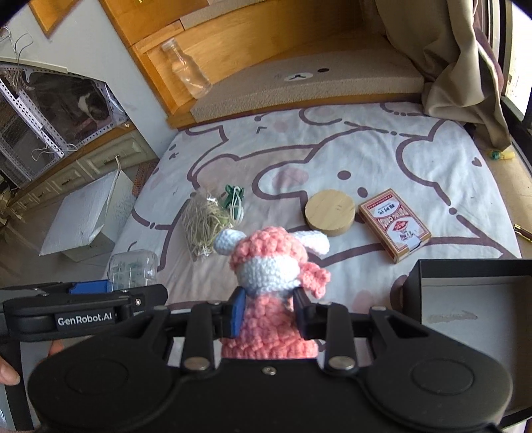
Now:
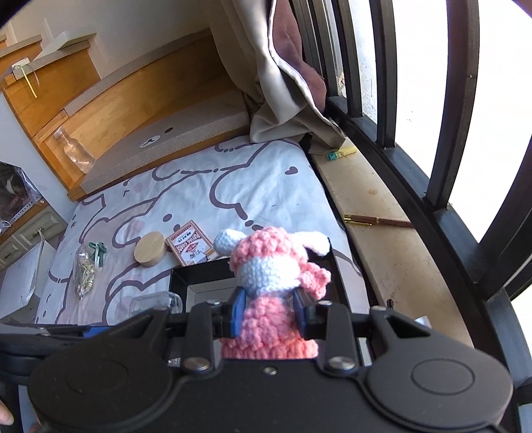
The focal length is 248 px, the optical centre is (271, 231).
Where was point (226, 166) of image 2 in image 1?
[406, 132]
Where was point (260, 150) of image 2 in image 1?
[437, 126]
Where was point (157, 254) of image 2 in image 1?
[347, 223]
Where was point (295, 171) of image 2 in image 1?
[479, 163]
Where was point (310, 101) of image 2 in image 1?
[497, 95]
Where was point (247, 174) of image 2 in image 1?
[435, 150]
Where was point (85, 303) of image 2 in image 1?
[207, 267]
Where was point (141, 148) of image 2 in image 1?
[287, 81]
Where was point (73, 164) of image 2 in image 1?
[182, 85]
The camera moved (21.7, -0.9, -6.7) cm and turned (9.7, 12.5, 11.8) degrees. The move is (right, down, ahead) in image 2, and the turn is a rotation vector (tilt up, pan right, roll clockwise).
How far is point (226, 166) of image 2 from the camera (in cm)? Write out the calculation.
In image 1: (406, 132)
Lens distortion: too large to triangulate
Estimated depth ≈ 51.5 cm
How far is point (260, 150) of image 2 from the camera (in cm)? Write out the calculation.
In image 1: (437, 126)
Lens distortion: too large to triangulate
Estimated depth ≈ 52.8 cm
